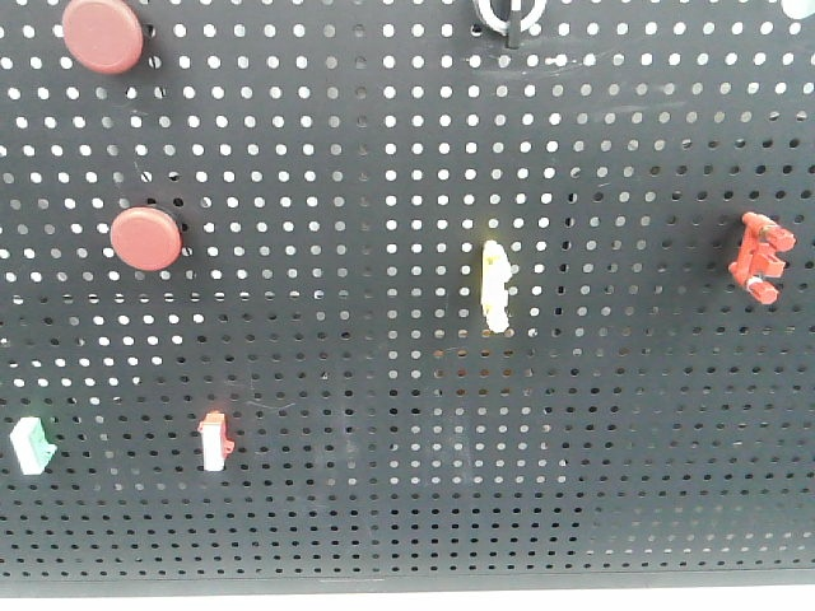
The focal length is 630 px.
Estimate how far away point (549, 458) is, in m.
0.469
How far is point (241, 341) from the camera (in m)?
0.417
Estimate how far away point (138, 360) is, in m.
0.425
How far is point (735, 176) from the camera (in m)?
0.380
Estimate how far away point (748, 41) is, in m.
0.345
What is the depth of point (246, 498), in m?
0.481
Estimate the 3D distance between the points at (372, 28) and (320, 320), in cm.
18.1
